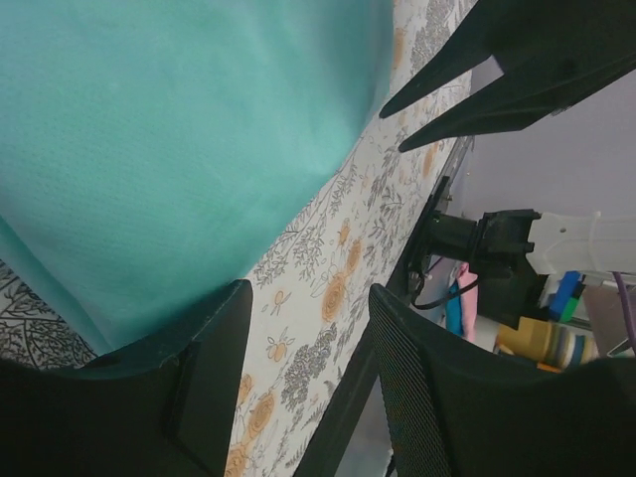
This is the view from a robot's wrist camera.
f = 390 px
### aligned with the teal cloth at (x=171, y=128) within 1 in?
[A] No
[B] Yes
A

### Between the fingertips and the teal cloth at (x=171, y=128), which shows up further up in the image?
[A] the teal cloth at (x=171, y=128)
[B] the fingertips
A

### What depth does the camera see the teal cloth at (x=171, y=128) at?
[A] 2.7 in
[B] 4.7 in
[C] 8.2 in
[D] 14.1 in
B

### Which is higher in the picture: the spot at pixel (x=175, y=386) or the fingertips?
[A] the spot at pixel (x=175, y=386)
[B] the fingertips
B

